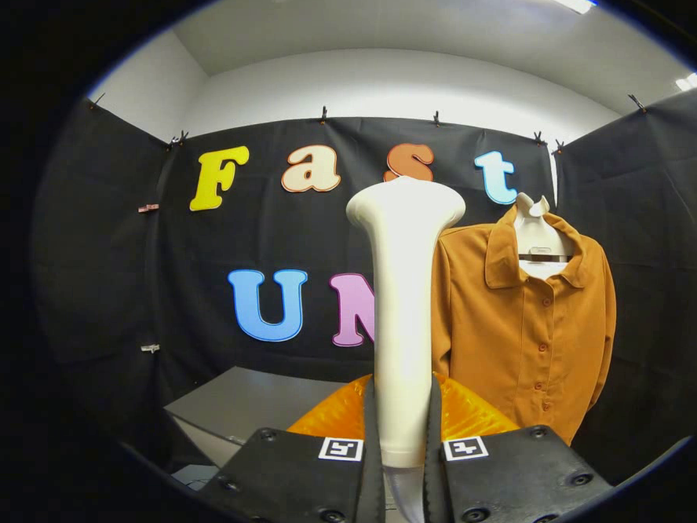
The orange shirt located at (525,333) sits 0.35 metres from the camera.
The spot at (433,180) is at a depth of 0.95 metres.
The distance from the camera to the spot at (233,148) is 0.99 metres.
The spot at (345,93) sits 1.02 metres from the camera.
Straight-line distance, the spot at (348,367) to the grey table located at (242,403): 0.53 metres.
